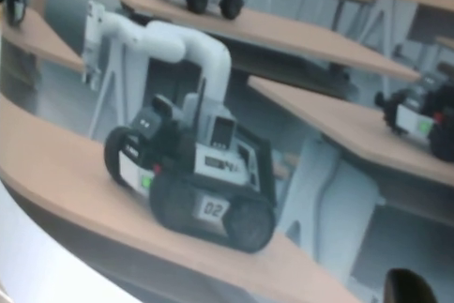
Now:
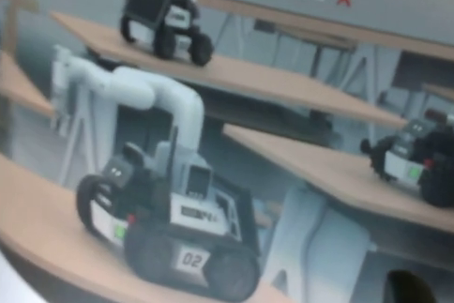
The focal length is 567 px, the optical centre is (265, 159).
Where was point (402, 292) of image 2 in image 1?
on the gripper
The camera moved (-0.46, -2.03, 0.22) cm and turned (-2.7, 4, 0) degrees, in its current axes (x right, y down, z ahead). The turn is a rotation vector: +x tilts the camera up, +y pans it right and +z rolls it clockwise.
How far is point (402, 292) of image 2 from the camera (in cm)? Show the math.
Match in image 1: it moves with the camera, so can't triangulate
Estimated depth ~ 10.2 cm
